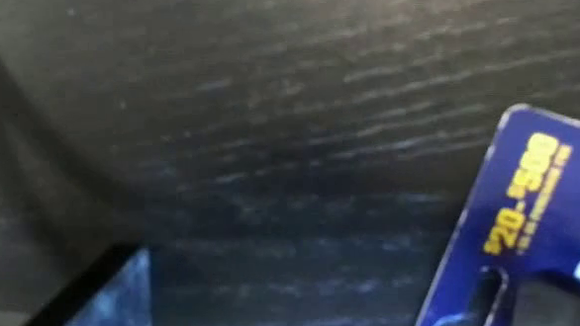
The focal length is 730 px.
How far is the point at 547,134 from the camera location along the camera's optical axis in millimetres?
140

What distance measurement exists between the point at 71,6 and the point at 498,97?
3.20 inches

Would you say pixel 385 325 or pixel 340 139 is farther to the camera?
pixel 340 139

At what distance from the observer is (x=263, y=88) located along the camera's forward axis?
139 mm

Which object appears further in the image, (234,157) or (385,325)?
(234,157)

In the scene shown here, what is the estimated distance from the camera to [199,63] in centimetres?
13.8

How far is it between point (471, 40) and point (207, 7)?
0.048 meters

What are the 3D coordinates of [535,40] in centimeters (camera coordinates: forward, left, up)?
(13.8, -4.3, 2.2)

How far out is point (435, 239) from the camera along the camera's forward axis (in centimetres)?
14.5

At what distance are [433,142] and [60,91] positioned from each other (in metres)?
0.072

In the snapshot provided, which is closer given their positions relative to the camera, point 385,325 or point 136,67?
point 385,325

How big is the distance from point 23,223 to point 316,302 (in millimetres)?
63

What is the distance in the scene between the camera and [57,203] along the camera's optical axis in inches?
5.58

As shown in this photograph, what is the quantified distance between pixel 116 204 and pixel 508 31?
8.0cm

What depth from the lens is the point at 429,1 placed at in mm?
137

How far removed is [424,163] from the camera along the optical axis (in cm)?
14.2

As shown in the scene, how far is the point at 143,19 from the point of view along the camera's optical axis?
5.35 inches

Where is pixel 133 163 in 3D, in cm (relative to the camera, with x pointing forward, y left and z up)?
(14.1, 3.1, 0.0)

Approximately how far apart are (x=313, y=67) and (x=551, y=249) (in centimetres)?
5.6

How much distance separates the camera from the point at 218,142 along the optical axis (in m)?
0.140

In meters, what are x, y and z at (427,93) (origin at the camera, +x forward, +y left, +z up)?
(0.139, -0.025, 0.013)
